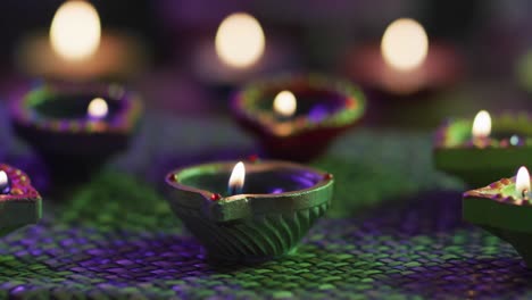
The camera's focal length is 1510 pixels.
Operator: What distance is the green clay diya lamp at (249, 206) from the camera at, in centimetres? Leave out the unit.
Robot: 62.3
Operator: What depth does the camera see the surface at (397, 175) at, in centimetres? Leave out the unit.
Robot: 79.1
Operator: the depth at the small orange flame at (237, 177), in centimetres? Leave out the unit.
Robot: 65.0
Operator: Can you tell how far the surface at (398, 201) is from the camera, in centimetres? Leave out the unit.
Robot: 74.5
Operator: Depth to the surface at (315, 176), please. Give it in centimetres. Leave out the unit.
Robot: 66.5
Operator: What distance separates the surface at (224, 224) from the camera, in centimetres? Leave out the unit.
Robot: 62.5
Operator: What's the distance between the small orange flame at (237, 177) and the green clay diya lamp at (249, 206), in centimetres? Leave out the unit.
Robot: 3.0
